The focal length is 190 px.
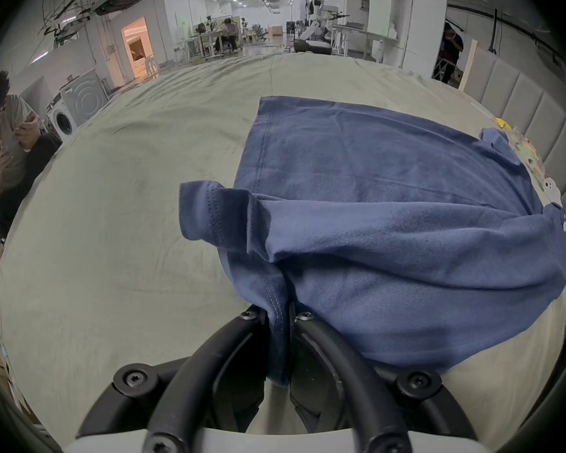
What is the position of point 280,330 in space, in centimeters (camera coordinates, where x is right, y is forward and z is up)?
(-0.1, 8.5, -5.1)

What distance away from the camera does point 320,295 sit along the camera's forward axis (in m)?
0.098

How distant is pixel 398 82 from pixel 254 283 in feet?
2.011

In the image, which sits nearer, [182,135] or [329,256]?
[329,256]

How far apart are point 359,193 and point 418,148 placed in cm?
10.6

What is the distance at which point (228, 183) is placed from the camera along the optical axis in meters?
0.142

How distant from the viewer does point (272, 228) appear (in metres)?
0.107

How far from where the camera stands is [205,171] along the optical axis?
15.5 cm

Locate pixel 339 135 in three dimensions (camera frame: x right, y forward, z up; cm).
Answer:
(5.5, 16.4, 8.7)

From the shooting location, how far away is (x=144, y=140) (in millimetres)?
199

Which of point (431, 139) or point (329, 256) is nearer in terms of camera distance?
point (329, 256)

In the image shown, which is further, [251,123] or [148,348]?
[251,123]

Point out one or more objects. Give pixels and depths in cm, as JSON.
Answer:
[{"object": "shirt", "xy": [391, 190], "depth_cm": 13.0}]

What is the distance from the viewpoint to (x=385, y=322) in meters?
0.087

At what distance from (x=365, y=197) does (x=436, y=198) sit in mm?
70

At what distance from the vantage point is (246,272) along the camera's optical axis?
0.101m

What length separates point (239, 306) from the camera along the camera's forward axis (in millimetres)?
98

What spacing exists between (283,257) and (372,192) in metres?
0.083
